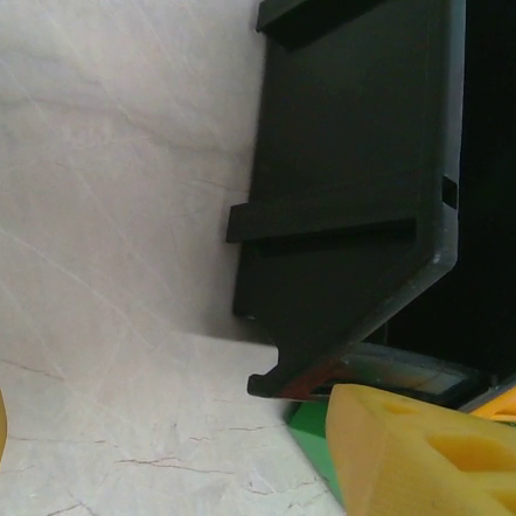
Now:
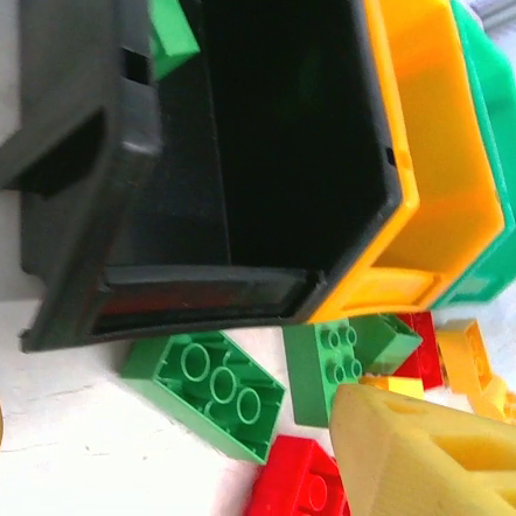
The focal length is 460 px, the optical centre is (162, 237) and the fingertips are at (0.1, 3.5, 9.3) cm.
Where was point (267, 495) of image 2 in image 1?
out of view
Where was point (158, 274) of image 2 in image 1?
[373, 353]
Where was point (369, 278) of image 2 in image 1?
out of view
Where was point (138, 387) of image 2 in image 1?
[299, 438]
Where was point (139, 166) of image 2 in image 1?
[436, 275]
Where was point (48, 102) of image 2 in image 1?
[327, 188]
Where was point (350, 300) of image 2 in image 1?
[507, 407]
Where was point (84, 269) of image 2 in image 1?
[345, 343]
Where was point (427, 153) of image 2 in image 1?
out of view
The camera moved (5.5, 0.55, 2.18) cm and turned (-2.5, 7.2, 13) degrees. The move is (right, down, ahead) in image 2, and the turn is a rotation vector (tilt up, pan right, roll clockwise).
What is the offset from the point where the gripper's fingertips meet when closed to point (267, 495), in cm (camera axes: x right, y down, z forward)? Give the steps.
Match in image 1: out of view, so can't triangulate
Estimated depth ≈ 18.7 cm
Right of the camera = (x − centre x) × depth ÷ focal length = (267 − 162) × 18.7 ÷ 460 = 4.3 cm
Down from the camera = (y − centre y) × depth ÷ focal length = (495 − 237) × 18.7 ÷ 460 = 10.5 cm
Offset = (right, down, depth) − fingertips = (4.3, 10.5, 18.7) − (0.1, 3.5, 9.3) = (4.2, 7.0, 9.4) cm
Between the fingers? no
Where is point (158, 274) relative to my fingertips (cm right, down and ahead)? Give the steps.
Match in image 1: (373, 353)
Lens distortion: small
With the camera's turn undone = (373, 353) rotated by (2.5, -7.2, -13) degrees = (323, 286)
Shift in x = 323 − 158 = 165 px
Pixels from centre = 323 − 162 = 161 px
Depth = (focal length × move right − pixels from centre × move ahead) ÷ shift = (460 × 5.5 − 161 × 2.18) ÷ 165 = (2530 − 350.98) ÷ 165 = 2179.02 ÷ 165 = 13.2 cm
Right of the camera = (x − centre x) × depth ÷ focal length = (158 − 162) × 13.2 ÷ 460 = -0.1 cm
Down from the camera = (y − centre y) × depth ÷ focal length = (274 − 237) × 13.2 ÷ 460 = 1.1 cm
Offset = (right, down, depth) − fingertips = (-0.1, 1.1, 13.2) − (0.1, 3.5, 9.3) = (-0.2, -2.4, 3.9) cm
Between the fingers? no
